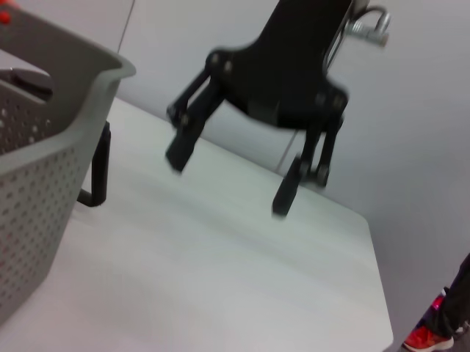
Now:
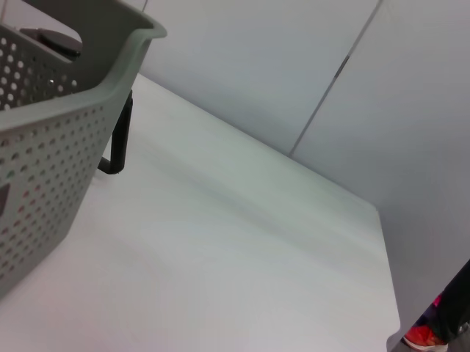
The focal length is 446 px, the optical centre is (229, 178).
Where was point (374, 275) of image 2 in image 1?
[364, 289]
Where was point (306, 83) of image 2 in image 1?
hidden
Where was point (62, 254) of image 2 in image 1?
[45, 293]
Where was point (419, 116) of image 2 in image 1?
[400, 126]
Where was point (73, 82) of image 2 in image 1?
[47, 121]
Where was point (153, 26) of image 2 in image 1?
[121, 66]
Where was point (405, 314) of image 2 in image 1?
[401, 323]
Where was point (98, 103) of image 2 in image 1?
[66, 148]
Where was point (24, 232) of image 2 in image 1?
[1, 279]
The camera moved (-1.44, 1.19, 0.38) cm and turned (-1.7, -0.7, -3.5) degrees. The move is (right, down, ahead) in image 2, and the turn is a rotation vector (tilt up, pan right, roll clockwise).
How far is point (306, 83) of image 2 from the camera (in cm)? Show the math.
Match in image 1: hidden, so can't triangulate
Depth ≈ 83.2 cm
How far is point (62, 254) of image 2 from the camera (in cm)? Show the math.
Match in image 1: (45, 293)
Lens distortion: small
With the camera's turn undone = (45, 293) rotated by (1.7, 0.7, 3.5) degrees = (46, 267)
Disparity in x = 46 - 62 = -16 px
Pixels from centre = 46 - 229 = -183 px
Depth = (focal length * move right - pixels from centre * move ahead) / disparity = (446 * (-1.44) - (-183) * 0.38) / (-16) = (-642.24 - (-69.54)) / (-16) = -572.7 / (-16) = 35.8 cm
